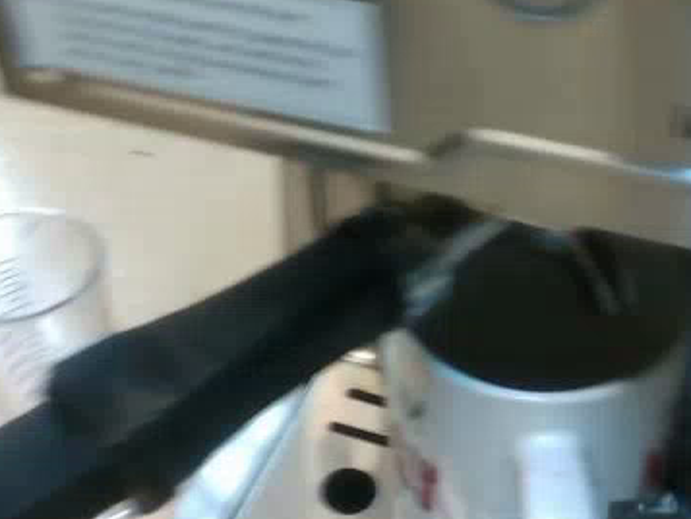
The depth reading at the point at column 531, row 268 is 29.6 centimeters.
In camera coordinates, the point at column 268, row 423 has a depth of 39.8 centimeters.
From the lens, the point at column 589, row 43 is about 18.1 centimeters away.
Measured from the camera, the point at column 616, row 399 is 27.8 centimeters away.
